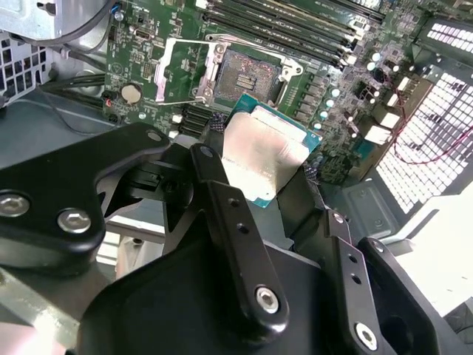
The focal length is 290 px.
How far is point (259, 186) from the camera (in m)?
0.156
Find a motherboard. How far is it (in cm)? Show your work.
Location: (322, 61)
Endpoints: (106, 92), (410, 92)
Size in pixels = 410 - 106 = 304 px
Real size ≈ 31.6 cm
Distance = focal length * real size / size in pixels = 290 * 31.6 / 304 = 30.1 cm
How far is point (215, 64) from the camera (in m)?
0.293
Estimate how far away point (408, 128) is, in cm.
28.9
